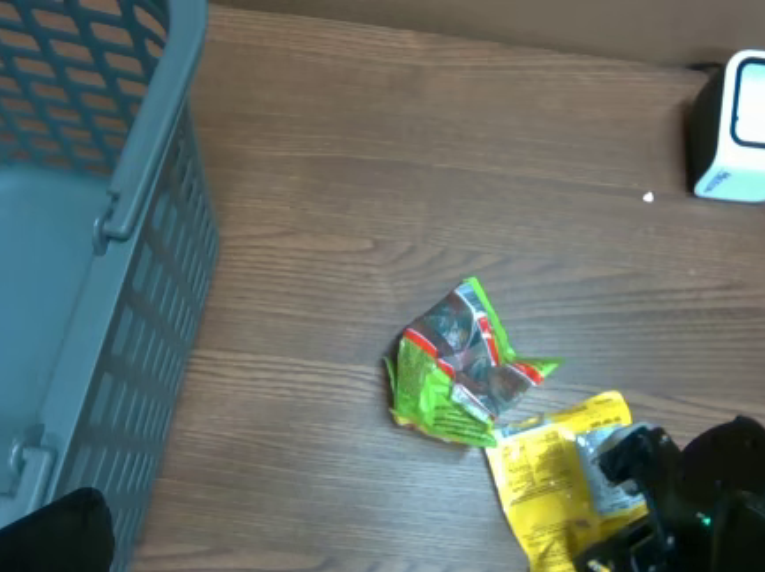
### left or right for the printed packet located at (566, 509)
right

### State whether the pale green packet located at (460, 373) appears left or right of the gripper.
right

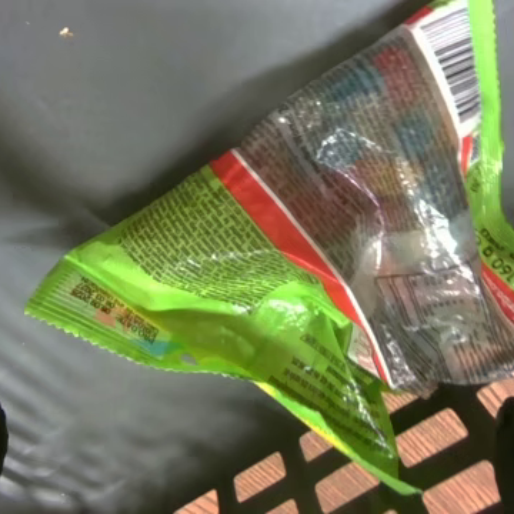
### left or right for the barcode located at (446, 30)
right

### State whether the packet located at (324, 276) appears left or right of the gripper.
right

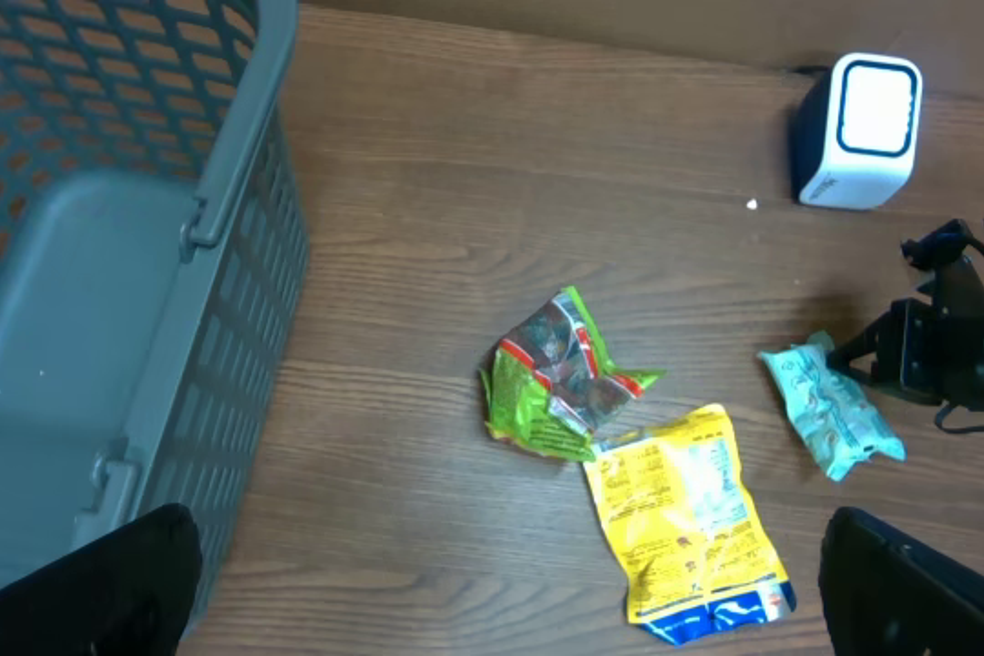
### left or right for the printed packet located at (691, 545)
right

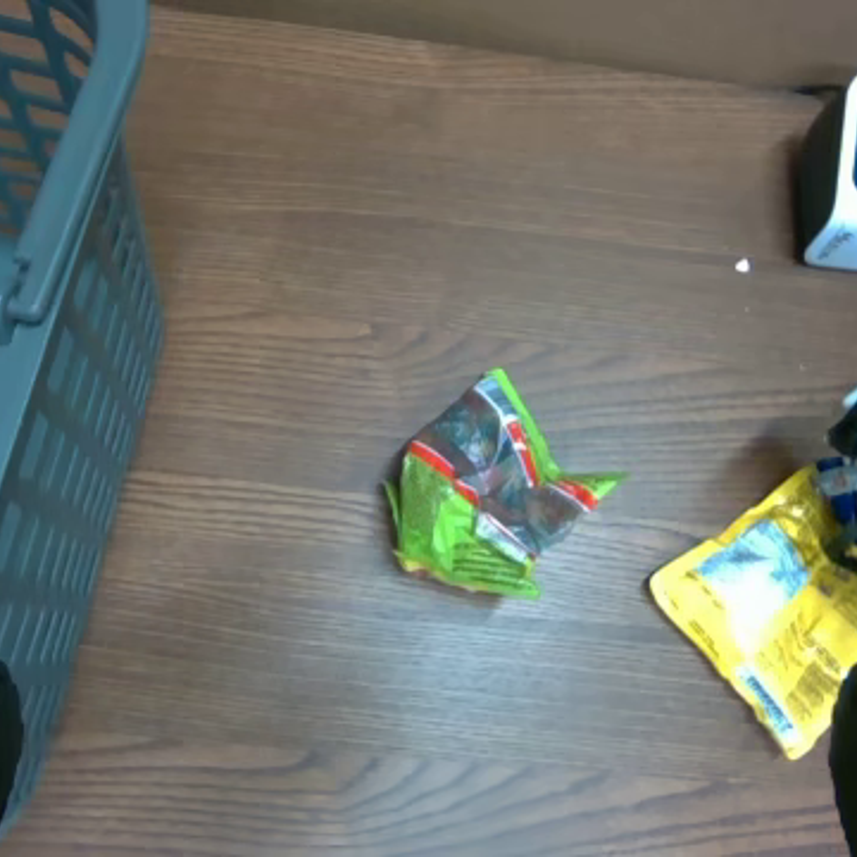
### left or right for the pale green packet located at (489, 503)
right

